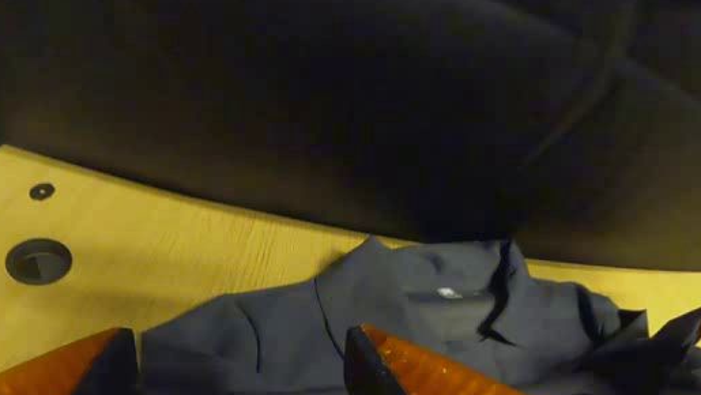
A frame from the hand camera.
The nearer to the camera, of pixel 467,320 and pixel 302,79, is pixel 302,79.
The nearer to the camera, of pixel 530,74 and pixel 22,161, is pixel 530,74.
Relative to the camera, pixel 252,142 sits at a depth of 0.301 m.
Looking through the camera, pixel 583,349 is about 0.333 m away.
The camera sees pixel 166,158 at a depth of 0.325 m.
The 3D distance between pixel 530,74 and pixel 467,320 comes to 0.210 m.
